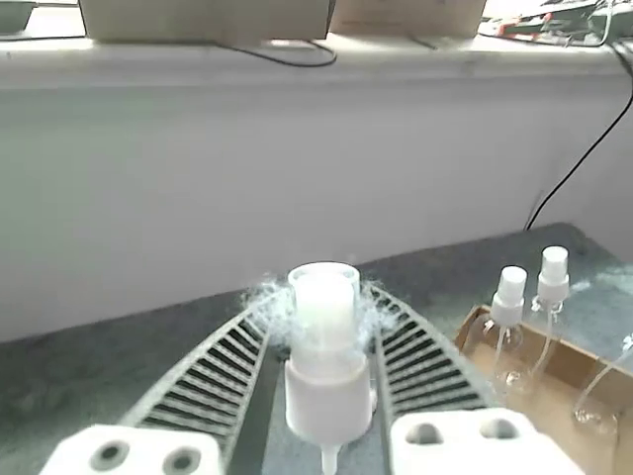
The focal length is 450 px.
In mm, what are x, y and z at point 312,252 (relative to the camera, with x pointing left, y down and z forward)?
(6, 19, 546)

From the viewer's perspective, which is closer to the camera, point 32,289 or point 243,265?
point 32,289

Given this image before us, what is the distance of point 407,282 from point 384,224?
3.17 inches

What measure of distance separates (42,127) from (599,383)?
536mm

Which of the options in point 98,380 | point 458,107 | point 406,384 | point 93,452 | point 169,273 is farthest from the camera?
point 458,107

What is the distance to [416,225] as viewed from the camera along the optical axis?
1.966 feet

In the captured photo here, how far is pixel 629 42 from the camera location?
549mm

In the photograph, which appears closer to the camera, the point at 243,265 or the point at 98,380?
the point at 98,380

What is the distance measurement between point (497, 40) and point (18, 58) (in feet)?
1.484

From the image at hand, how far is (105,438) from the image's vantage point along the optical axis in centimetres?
7.7

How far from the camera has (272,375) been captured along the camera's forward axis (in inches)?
4.46

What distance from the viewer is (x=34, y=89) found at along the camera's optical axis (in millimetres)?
344

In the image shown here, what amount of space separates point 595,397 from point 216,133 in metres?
0.436

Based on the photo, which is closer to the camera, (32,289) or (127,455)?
(127,455)

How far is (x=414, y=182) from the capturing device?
0.557 metres

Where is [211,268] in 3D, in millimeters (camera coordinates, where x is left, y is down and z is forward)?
(117, 35, 496)

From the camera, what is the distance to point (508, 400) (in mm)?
418

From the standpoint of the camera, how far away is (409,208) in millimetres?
578

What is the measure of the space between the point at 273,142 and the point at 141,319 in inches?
9.33

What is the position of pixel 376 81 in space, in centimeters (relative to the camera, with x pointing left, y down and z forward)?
(-6.1, -16.0, 46.1)

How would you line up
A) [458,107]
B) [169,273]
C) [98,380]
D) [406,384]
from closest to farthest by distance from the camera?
1. [406,384]
2. [98,380]
3. [169,273]
4. [458,107]

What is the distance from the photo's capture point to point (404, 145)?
0.521 meters

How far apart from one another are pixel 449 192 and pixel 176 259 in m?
0.355
